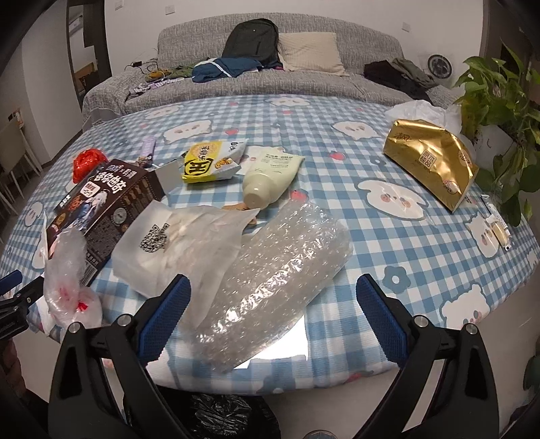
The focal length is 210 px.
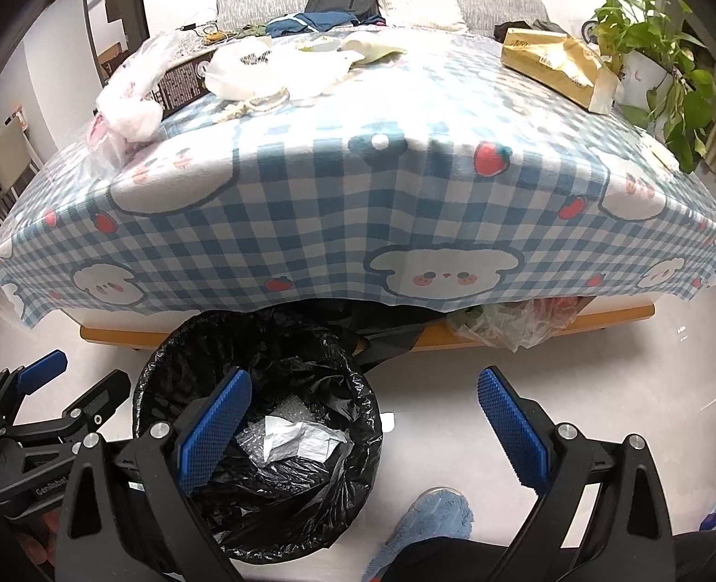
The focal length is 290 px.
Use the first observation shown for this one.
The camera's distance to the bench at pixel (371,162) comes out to 29.0 cm.
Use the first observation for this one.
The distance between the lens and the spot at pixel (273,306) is 12.8 cm.
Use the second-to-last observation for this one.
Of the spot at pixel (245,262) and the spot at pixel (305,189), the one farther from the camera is the spot at pixel (305,189).
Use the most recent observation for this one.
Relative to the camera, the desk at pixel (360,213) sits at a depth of 17.0 cm.
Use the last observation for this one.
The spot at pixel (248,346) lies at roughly 34.2 cm from the camera.
